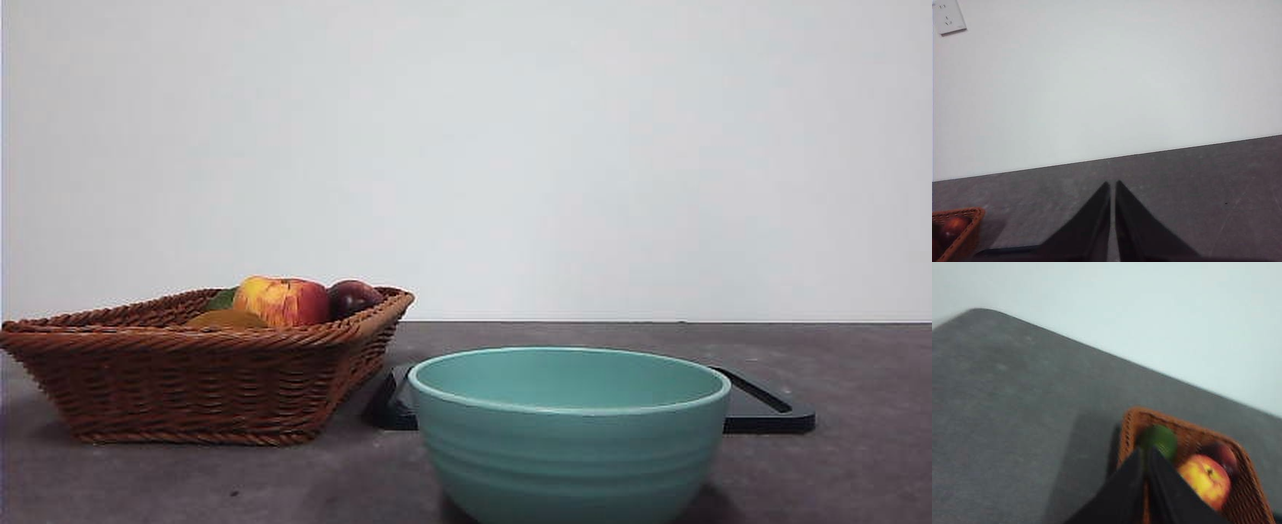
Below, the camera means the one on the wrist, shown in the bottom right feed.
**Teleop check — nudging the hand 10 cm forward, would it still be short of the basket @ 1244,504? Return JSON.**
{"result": true}

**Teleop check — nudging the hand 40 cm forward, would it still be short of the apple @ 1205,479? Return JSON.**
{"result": false}

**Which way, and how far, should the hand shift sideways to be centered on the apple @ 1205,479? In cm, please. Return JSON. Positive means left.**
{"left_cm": -6.7}

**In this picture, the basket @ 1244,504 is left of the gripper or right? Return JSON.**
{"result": "right"}

